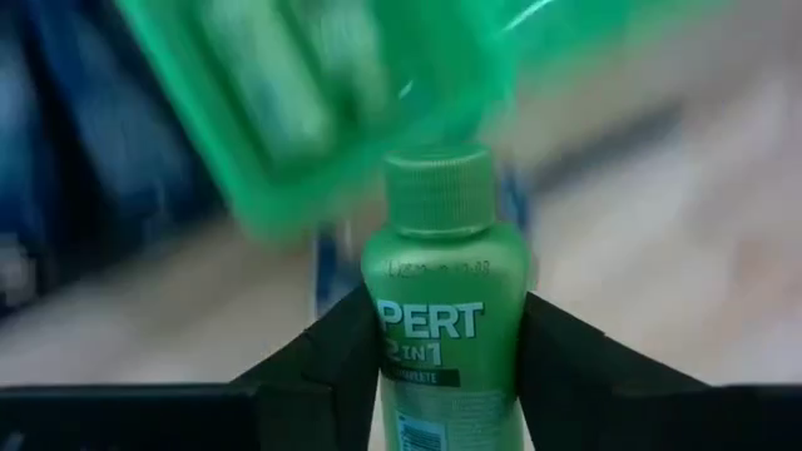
Prompt: How far must the fingertips go to be at the green tube located at (x=441, y=315)?
A. 0.03 m
B. 0.05 m
Response: A. 0.03 m

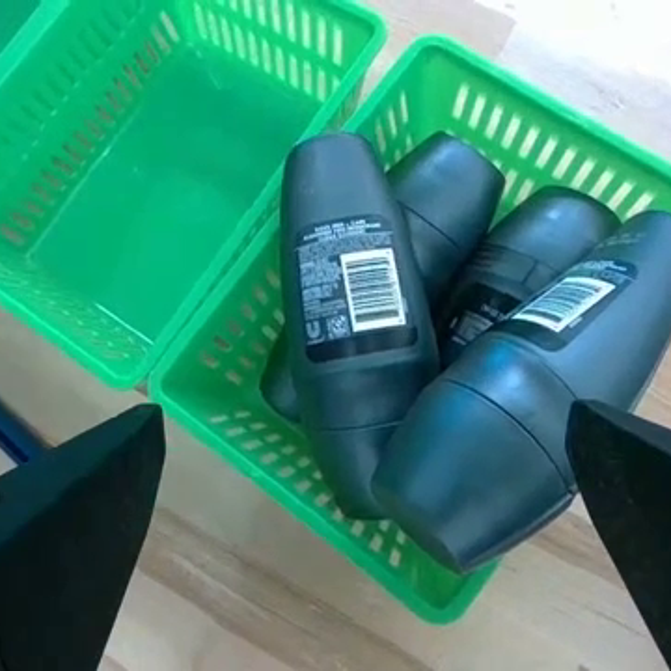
Prompt: How far must the fingertips go to be at the green tray located at (x=548, y=151)?
A. 0.14 m
B. 0.35 m
C. 0.09 m
D. 0.22 m
Response: A. 0.14 m

